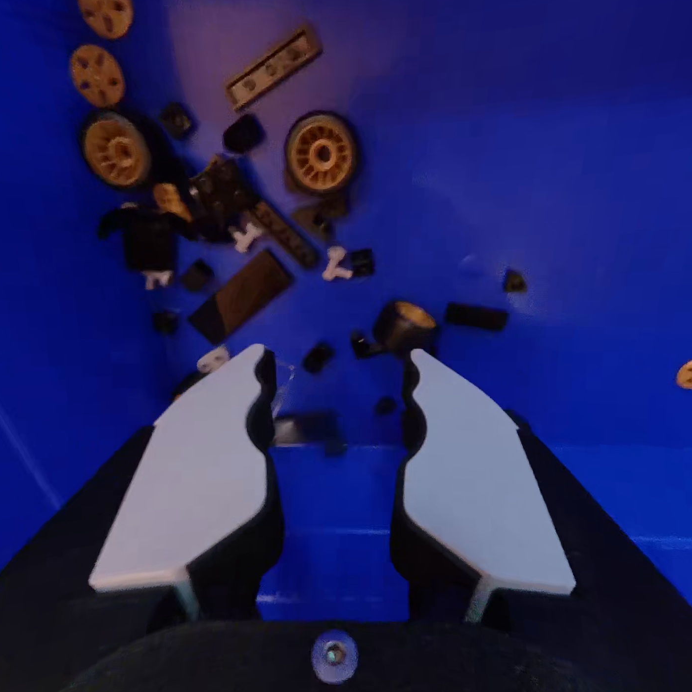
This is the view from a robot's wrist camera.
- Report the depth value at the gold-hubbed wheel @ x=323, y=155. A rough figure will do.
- 13 cm
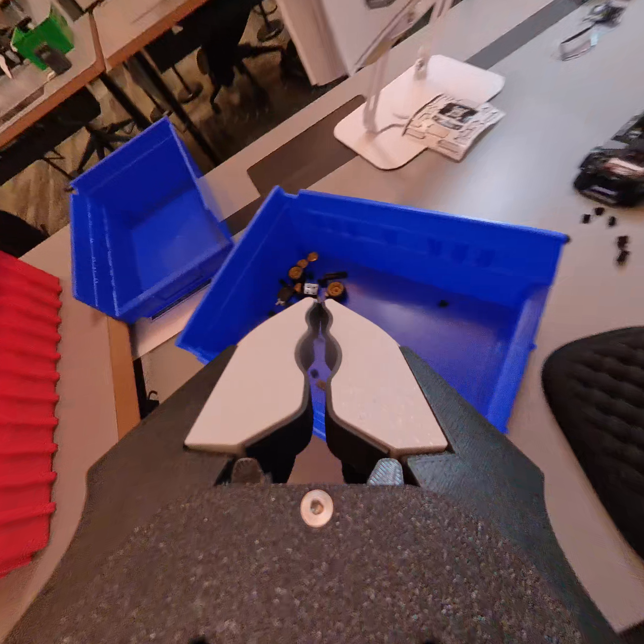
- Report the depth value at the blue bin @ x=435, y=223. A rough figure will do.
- 24 cm
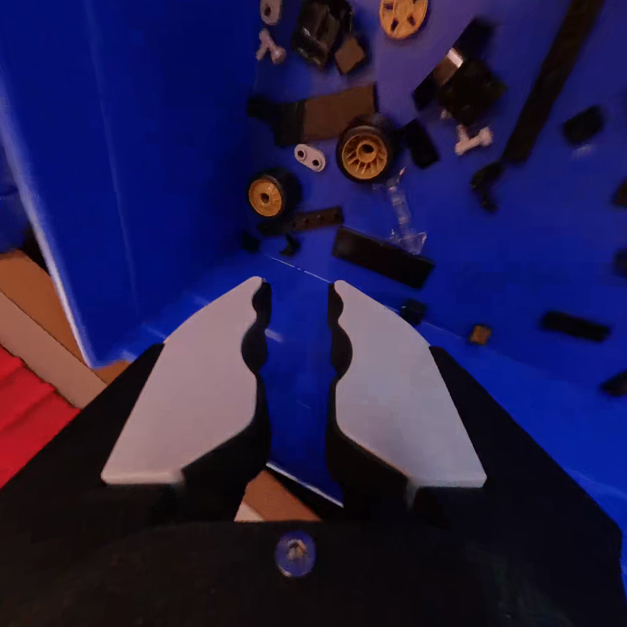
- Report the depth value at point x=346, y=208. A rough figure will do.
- 17 cm
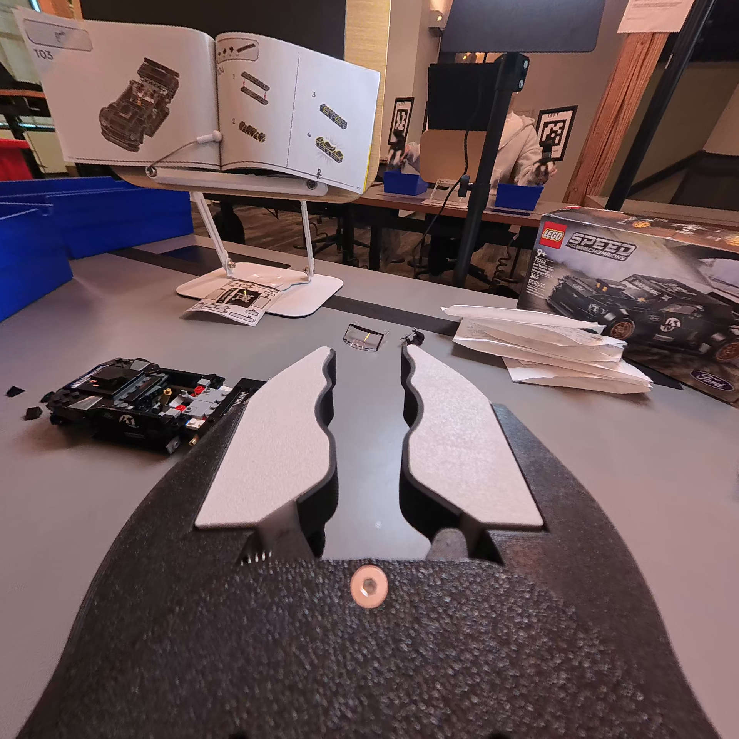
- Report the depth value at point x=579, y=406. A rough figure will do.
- 31 cm
